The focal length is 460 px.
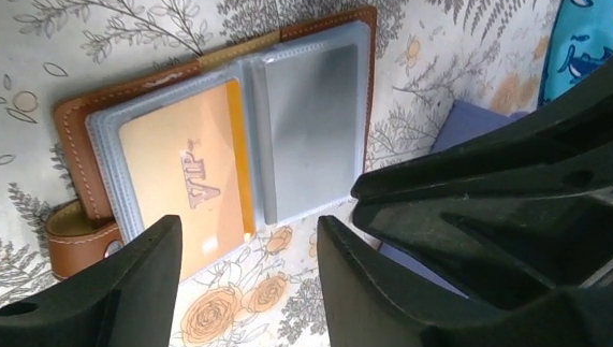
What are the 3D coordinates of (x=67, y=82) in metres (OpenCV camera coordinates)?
(-0.081, -0.031, 0.148)

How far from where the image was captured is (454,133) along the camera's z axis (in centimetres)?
33.7

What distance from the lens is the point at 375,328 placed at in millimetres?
80

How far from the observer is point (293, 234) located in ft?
0.905

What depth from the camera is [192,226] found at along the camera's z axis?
0.645 feet

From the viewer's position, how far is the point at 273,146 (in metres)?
0.214

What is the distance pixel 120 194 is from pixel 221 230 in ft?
0.191

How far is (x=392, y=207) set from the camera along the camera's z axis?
0.183 metres

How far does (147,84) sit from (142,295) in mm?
97

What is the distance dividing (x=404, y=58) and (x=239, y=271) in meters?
0.154

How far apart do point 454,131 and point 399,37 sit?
10.2 cm

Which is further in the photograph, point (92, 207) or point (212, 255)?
point (212, 255)

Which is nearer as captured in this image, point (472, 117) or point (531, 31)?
point (472, 117)

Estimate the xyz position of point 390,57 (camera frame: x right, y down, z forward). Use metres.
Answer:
(0.046, -0.066, 0.265)

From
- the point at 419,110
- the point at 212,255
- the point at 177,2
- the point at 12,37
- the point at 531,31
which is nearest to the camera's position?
the point at 12,37

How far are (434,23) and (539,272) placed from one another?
0.163 m

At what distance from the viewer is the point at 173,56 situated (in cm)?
17.1

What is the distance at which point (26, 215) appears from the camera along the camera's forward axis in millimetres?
158

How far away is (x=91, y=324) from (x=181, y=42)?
131 mm

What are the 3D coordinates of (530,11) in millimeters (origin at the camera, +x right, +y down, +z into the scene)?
(166, -121, 358)

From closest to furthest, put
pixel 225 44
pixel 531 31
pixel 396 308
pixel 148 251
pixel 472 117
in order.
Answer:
pixel 396 308 → pixel 148 251 → pixel 225 44 → pixel 472 117 → pixel 531 31

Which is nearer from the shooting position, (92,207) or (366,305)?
(366,305)

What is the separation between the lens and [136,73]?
164 mm
